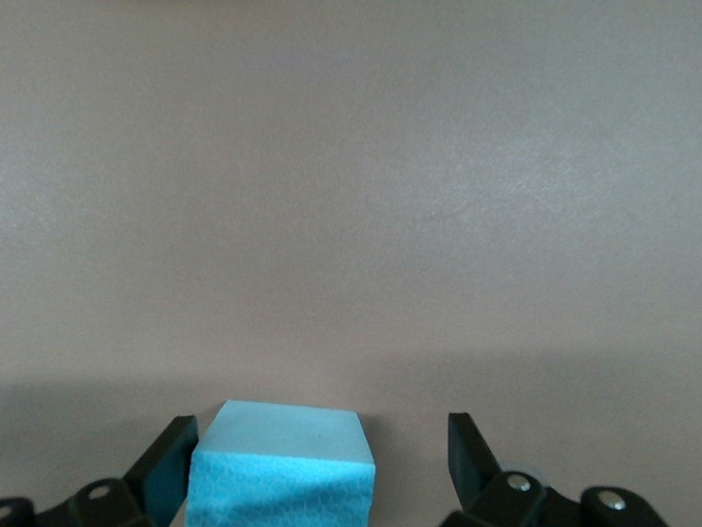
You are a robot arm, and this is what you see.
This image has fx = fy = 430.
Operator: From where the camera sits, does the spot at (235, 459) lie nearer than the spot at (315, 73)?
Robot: yes
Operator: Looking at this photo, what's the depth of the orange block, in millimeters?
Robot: not found
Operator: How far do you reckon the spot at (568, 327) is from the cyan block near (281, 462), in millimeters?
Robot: 153mm
